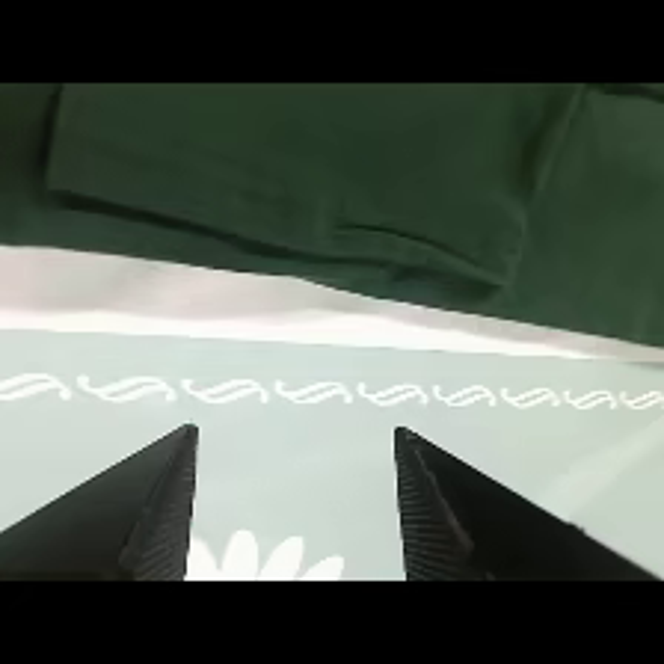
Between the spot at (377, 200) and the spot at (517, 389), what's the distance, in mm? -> Around 110 millimeters
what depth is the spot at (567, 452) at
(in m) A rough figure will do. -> Around 0.33 meters
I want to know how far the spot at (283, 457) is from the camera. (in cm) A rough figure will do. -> Around 27 centimeters
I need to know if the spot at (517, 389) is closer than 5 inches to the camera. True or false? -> False
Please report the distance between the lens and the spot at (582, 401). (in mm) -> Around 334 millimeters
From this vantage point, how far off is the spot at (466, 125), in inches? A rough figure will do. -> Around 11 inches
